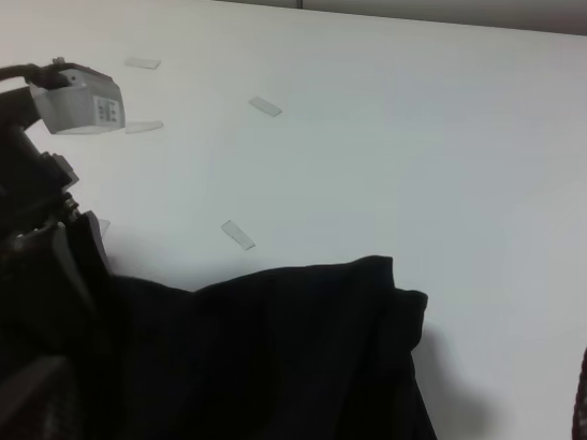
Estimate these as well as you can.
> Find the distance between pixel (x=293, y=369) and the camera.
It's roughly 0.378 meters from the lens.
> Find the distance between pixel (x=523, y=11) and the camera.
It's roughly 0.684 meters from the lens.
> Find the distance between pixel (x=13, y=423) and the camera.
It's roughly 0.098 meters from the lens.
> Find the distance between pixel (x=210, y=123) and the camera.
It's roughly 0.571 meters from the lens.
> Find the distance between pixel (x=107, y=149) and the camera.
It's roughly 0.547 meters from the lens.
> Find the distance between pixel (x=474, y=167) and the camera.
It's roughly 0.538 meters from the lens.
